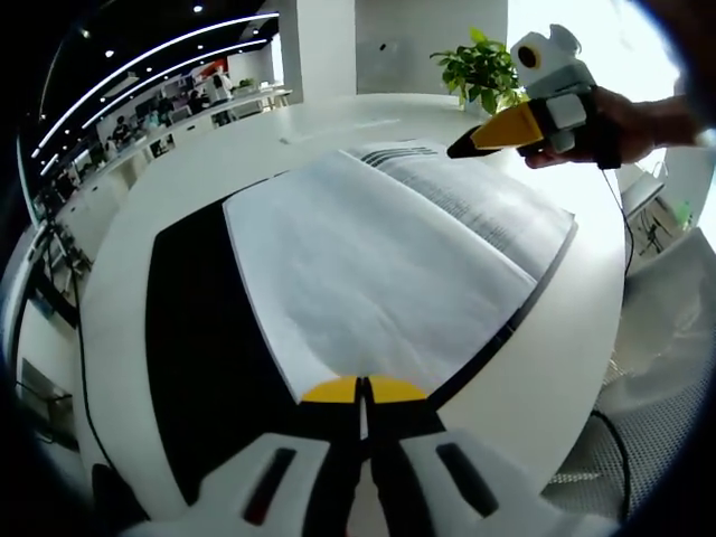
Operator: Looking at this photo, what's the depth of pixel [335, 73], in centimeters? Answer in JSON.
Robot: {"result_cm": 208.4}
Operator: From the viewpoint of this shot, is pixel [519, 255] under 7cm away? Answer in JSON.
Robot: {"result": false}
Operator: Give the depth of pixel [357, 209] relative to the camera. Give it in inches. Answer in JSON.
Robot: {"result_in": 8.7}
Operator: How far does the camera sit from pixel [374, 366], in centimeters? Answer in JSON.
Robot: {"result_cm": 12.6}
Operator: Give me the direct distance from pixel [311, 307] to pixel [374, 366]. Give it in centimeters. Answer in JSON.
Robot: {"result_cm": 5.8}
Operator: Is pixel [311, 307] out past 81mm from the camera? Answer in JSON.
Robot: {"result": true}
